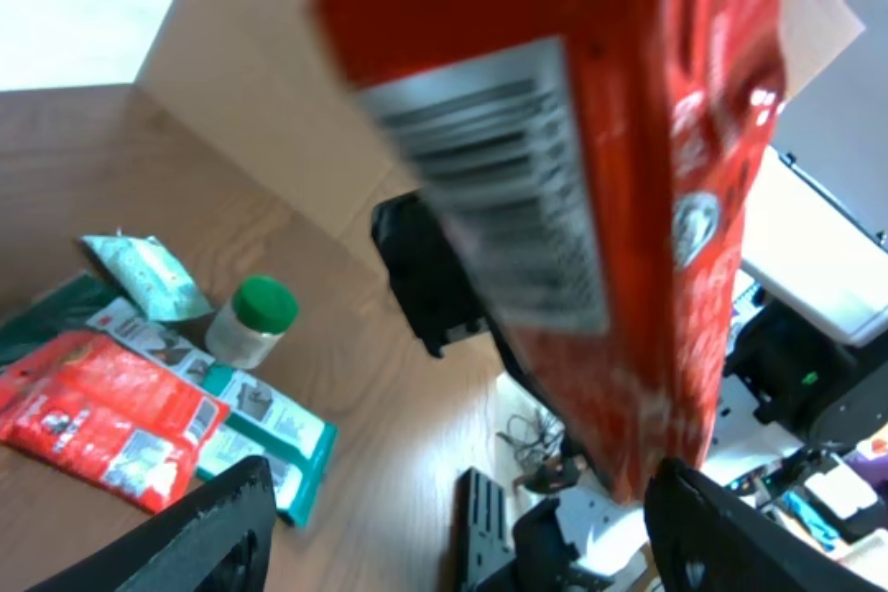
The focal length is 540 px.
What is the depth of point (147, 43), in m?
0.830
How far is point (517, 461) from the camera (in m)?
0.831
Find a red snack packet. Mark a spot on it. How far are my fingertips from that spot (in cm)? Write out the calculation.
Where the fingertips would meet: at (450, 486), depth ≈ 9.5 cm
Red snack packet: at (84, 405), depth ≈ 39.1 cm
Forward = object depth - fingertip depth = 39.1 - 9.5 = 29.6 cm
Right of the fingertips ≈ -27.4 cm
Down from the fingertips ≈ 4.6 cm
Total distance = √(forward² + right² + down²) = √(29.6² + (-27.4)² + 4.6²) = 40.6 cm
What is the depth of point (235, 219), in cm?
79.2
